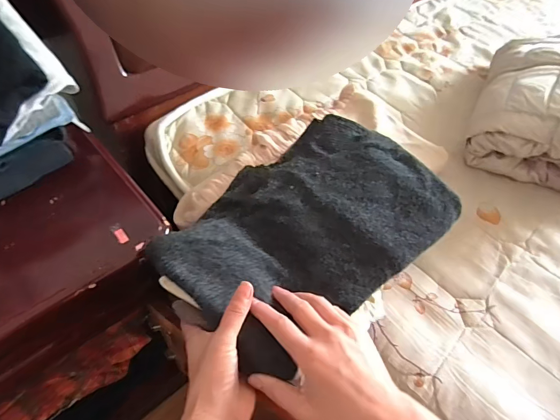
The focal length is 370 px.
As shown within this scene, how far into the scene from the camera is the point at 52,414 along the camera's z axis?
575mm

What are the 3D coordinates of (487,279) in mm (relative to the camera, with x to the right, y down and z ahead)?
(315, 105, 560)

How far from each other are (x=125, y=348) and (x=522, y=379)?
58.7cm

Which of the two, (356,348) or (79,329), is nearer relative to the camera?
(356,348)

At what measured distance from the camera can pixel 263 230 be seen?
44.4 centimetres

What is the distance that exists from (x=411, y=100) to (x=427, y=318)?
20.99 inches

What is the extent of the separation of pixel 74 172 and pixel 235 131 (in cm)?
29.4

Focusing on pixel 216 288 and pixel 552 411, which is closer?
pixel 216 288

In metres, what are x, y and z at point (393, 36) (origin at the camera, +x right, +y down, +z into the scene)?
(0.324, -0.496, 1.055)

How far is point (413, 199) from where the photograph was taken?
458 mm

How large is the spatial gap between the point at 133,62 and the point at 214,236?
0.423 metres

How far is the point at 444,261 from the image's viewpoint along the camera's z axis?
582 millimetres

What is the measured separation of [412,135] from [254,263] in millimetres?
420

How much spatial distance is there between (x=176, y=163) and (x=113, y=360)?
34.6 cm

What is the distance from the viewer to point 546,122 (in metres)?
0.602

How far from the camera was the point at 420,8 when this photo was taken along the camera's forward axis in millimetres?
1184

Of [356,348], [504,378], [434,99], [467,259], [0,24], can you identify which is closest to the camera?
[356,348]

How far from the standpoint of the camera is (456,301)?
529mm

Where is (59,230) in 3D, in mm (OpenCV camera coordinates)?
(-325, 30, 544)

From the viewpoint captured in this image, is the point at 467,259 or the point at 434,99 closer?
the point at 467,259

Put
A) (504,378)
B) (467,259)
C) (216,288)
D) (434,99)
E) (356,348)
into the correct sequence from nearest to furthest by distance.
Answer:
1. (356,348)
2. (216,288)
3. (504,378)
4. (467,259)
5. (434,99)

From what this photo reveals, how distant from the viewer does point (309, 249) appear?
426 mm

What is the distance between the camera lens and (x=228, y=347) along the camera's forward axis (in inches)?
12.63
